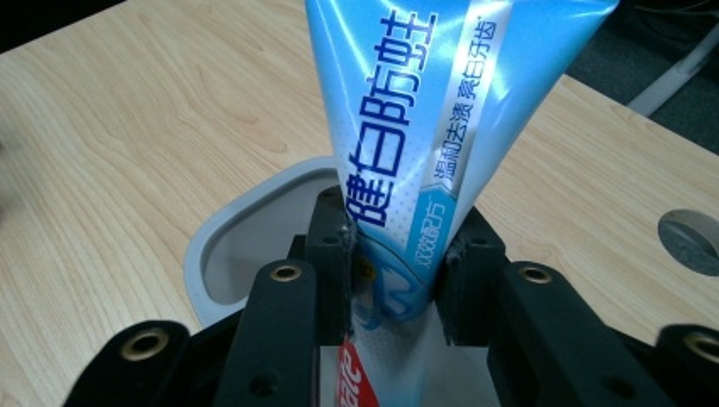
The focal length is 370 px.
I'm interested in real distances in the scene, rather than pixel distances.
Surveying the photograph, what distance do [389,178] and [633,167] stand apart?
28.6 cm

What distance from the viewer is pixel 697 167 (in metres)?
0.278

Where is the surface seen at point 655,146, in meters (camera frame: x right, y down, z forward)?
(0.236, -0.046, 0.289)

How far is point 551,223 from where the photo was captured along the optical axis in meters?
0.255

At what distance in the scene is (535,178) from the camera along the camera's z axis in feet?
0.898

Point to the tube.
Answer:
(424, 128)

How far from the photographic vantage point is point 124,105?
1.040 ft

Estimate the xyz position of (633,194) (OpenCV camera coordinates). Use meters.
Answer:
(0.201, -0.008, 0.266)

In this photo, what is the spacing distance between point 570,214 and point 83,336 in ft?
1.067

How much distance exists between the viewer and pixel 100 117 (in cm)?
31.1

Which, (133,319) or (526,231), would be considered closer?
(133,319)

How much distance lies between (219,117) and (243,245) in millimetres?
205

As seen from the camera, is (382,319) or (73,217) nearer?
(382,319)

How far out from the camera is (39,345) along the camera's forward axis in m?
0.217

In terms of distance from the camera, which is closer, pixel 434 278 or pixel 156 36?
pixel 434 278

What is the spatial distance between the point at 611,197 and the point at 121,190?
0.360m

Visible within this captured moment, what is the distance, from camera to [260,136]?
11.73 inches

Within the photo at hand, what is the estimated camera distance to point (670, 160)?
282 mm
